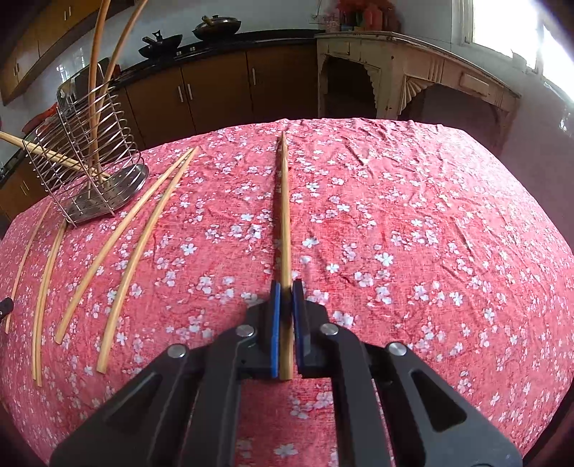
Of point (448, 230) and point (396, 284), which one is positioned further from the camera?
point (448, 230)

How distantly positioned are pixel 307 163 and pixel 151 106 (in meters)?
1.325

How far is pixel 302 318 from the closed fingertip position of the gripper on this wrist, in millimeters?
47

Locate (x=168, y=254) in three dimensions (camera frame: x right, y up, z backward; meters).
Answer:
(-0.091, -0.015, -0.153)

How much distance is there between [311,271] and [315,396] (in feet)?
0.254

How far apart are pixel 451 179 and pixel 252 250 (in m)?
0.247

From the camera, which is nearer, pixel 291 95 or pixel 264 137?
pixel 264 137

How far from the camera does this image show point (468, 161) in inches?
9.56

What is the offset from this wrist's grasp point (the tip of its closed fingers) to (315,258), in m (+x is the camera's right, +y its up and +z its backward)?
(0.019, 0.021, -0.017)

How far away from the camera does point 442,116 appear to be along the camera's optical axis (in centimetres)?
56.5

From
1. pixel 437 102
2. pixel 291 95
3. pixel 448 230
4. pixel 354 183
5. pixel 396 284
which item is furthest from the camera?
pixel 291 95

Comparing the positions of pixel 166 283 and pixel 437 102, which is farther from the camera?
pixel 437 102

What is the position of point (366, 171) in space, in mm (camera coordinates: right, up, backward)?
(84, 66, -214)

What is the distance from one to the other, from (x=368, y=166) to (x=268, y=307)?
192 millimetres

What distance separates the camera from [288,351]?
0.104 m

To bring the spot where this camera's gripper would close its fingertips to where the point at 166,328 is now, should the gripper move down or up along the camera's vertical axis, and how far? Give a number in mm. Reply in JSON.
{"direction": "down", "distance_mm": 22}

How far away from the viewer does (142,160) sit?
260 mm

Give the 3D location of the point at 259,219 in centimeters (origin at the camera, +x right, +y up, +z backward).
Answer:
(-2.1, 1.2, -17.3)

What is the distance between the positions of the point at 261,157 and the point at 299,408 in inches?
9.08

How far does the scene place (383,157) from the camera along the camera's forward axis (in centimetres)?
23.3

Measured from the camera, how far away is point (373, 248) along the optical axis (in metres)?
0.149

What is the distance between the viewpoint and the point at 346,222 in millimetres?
167

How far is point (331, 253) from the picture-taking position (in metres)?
0.148

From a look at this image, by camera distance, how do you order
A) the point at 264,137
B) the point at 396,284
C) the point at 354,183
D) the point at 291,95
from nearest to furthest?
the point at 396,284 → the point at 354,183 → the point at 264,137 → the point at 291,95

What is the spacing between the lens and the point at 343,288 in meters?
0.131

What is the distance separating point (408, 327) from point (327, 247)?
7.7cm

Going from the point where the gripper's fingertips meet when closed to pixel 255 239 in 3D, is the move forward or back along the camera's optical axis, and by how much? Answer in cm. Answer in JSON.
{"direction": "forward", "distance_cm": 3.0}
